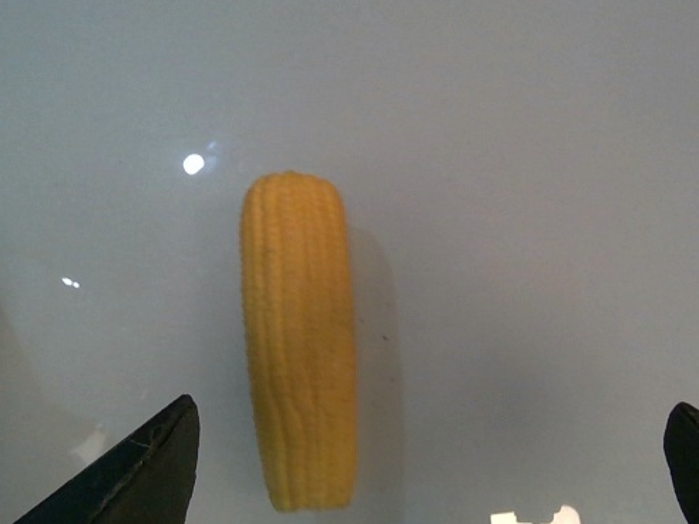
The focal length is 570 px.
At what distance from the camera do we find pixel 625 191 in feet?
0.878

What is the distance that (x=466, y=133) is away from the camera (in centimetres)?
28.3

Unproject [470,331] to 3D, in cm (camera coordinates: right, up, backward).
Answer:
(5.6, -3.2, -25.9)

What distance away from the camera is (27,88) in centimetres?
31.8

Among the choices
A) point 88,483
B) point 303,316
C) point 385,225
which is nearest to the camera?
point 88,483

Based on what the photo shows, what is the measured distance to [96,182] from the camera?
29.7 centimetres

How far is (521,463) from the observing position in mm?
242

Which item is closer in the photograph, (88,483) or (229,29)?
(88,483)

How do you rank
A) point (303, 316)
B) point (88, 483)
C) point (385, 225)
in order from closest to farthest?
point (88, 483), point (303, 316), point (385, 225)

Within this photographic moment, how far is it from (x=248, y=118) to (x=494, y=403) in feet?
0.611

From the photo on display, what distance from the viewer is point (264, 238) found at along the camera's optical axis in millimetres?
218

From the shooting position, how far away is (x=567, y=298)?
25.8 cm

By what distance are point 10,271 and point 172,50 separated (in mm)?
141

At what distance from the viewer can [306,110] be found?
0.969 ft

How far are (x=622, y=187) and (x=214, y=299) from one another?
20.3cm

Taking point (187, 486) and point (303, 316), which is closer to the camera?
point (187, 486)

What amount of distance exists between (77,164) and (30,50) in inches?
3.04

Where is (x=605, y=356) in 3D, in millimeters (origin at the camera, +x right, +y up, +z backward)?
(117, -43, -249)

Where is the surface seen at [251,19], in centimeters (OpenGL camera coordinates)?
(-5.3, 13.0, -31.5)

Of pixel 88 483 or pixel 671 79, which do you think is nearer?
pixel 88 483

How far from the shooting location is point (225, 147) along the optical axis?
29.4 centimetres

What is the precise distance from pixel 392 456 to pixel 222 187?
0.153m

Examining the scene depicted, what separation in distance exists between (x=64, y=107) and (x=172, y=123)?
0.061m
